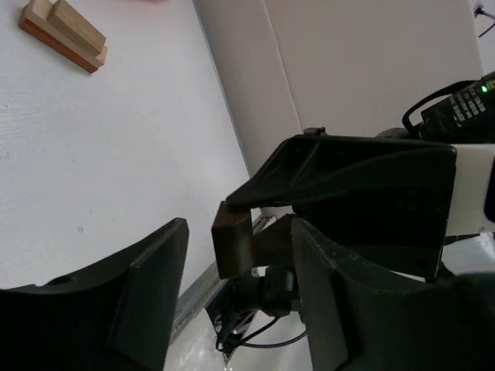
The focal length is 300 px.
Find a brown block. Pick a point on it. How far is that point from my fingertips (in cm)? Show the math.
Where the fingertips would meet: pixel (237, 222), depth ≈ 14.9 cm
Brown block: pixel (64, 17), depth ≈ 33.2 cm
Forward = object depth - fingertip depth = 33.2 - 14.9 = 18.3 cm
Right of the fingertips ≈ -19.9 cm
Down from the fingertips ≈ -20.7 cm
Distance = √(forward² + right² + down²) = √(18.3² + (-19.9)² + (-20.7)²) = 34.0 cm
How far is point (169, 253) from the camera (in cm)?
11.7
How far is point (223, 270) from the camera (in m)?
0.151
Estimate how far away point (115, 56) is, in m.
0.447
